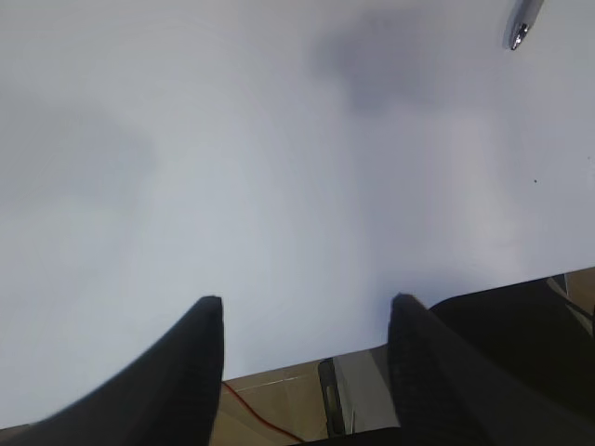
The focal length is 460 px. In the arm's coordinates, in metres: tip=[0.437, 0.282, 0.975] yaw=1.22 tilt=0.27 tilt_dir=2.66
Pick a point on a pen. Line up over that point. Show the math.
Pen: pixel (527, 14)
Where the gripper would land: (291, 225)
Error right in the image ≈ 0.153 m
Error up in the image ≈ 0.140 m
Image right, in the arm's axes = (cos(yaw), sin(yaw)) = (cos(1.22), sin(1.22)) = (0.344, 0.939)
Image up, in the arm's axes = (-sin(yaw), cos(yaw)) = (-0.939, 0.344)
Move = error right · image right + error up · image up = 0.153 · (0.344, 0.939) + 0.140 · (-0.939, 0.344) = (-0.079, 0.192) m
Target = tip + move = (0.437, 0.282) + (-0.079, 0.192) = (0.358, 0.474) m
Distance to move = √((-0.079)² + 0.192²) = 0.208 m
Lined up already (within 0.02 m)? 0.208 ≥ 0.02, so no
